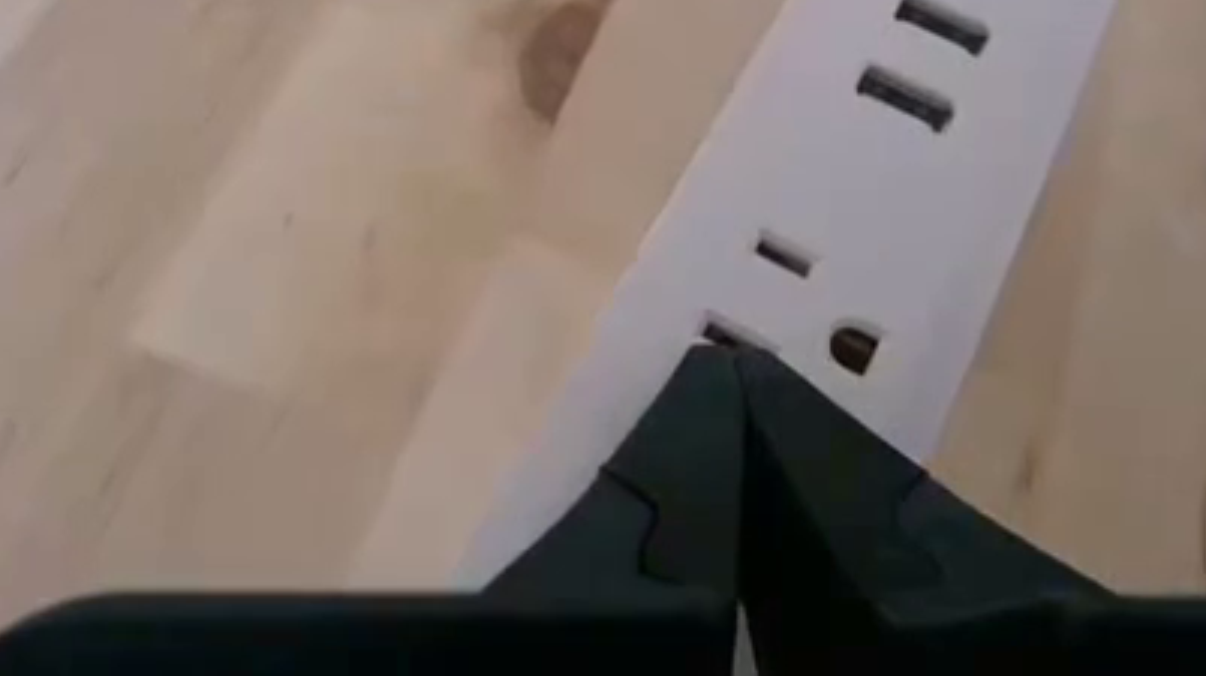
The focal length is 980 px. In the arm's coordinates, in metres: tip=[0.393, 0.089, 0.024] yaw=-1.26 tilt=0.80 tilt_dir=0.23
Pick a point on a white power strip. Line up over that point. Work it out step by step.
White power strip: pixel (828, 250)
Where the gripper would land: (702, 459)
Gap right in the image ≈ 0.018 m
Gap up in the image ≈ 0.030 m
Image right, in the arm's axes = (cos(yaw), sin(yaw)) = (cos(-1.26), sin(-1.26)) = (0.306, -0.952)
Image up, in the arm's axes = (-sin(yaw), cos(yaw)) = (0.952, 0.306)
Move = gap right * image right + gap up * image up = 0.018 * (0.306, -0.952) + 0.030 * (0.952, 0.306) = (0.034, -0.008) m
New position = tip + move = (0.393, 0.089) + (0.034, -0.008) = (0.427, 0.081) m
Length of the move = sqrt(0.034^2 + (-0.008)^2) = 0.035 m
Lined up before the move (within 0.02 m)? 0.035 >= 0.02, so no
